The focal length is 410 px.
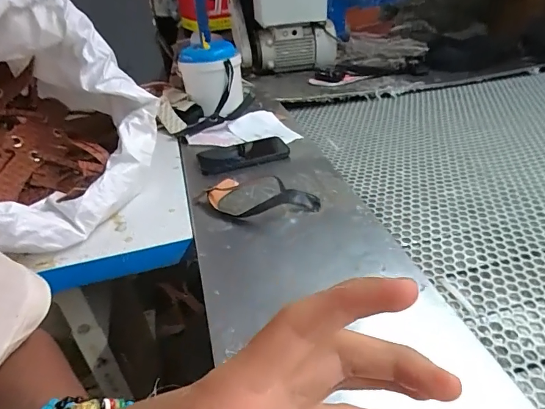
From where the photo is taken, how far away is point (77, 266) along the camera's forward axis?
1.729 ft

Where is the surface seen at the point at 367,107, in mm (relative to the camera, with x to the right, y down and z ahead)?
(247, -251, 1047)

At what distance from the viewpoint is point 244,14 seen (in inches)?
46.85

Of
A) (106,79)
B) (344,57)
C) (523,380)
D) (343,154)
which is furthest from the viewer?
(344,57)

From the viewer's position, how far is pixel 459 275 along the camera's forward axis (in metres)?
0.49

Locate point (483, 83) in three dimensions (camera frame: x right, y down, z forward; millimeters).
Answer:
(588, -338, 1120)

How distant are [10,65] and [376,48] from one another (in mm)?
1172

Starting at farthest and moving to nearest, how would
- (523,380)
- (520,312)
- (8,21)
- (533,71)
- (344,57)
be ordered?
(344,57)
(533,71)
(8,21)
(520,312)
(523,380)

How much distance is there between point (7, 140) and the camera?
629 millimetres

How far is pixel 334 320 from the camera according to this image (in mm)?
151

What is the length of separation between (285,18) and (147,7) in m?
0.69

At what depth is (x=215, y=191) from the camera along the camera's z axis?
23.47 inches

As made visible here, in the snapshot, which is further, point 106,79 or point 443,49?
point 443,49

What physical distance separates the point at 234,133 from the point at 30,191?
0.37 m

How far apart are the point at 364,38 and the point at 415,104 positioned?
0.56 meters

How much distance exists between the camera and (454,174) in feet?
2.40

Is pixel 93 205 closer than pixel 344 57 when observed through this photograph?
Yes

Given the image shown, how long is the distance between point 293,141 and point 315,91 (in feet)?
1.17

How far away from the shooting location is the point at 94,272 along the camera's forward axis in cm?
53.6

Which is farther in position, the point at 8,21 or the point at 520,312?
the point at 8,21

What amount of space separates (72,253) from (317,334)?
481 mm

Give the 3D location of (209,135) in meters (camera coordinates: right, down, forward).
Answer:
(-0.126, -0.138, 0.812)

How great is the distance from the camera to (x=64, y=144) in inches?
27.64
